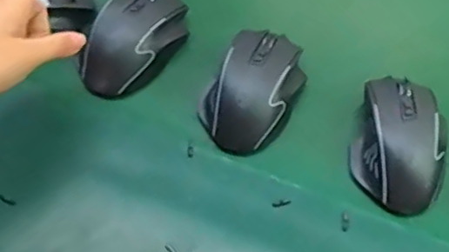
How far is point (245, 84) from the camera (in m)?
0.50
